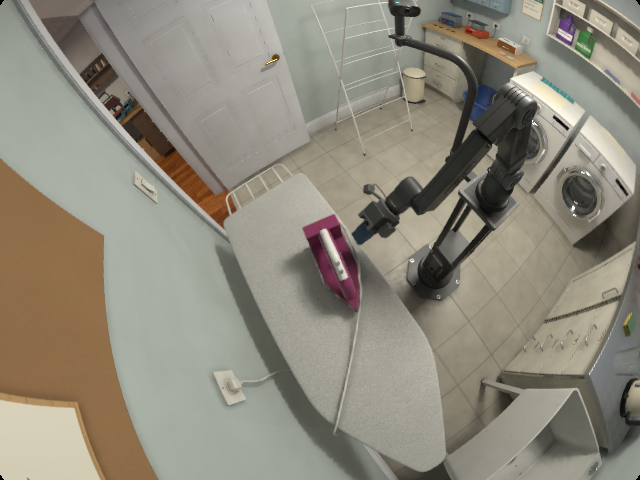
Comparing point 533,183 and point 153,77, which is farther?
point 533,183

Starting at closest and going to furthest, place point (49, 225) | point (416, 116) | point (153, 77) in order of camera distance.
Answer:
point (49, 225) < point (153, 77) < point (416, 116)

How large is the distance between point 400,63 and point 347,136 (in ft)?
3.68

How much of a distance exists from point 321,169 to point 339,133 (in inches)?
19.87

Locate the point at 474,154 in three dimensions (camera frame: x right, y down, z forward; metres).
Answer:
(0.294, -0.162, 0.369)

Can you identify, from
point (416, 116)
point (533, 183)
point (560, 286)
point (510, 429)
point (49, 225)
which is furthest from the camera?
point (416, 116)

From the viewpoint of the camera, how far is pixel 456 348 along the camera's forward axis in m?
1.25

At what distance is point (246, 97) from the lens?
1.54 m

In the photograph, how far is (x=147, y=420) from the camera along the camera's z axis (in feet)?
0.69

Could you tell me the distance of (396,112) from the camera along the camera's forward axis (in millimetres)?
2237

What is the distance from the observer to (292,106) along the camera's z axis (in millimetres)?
1807

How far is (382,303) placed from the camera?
0.65m

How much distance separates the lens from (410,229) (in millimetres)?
1661

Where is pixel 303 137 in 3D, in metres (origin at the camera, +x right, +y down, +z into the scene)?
(-0.158, -0.981, 2.143)

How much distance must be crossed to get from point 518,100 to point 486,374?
1.59m

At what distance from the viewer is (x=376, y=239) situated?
168.0 cm

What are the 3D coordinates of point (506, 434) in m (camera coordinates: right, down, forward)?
(0.700, 0.731, 0.482)

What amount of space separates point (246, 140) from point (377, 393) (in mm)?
1980

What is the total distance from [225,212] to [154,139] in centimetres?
170.5

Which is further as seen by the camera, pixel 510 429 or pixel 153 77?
pixel 153 77

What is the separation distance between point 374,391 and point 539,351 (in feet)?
3.82

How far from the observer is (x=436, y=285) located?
1.35m

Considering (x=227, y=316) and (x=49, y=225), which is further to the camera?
(x=227, y=316)
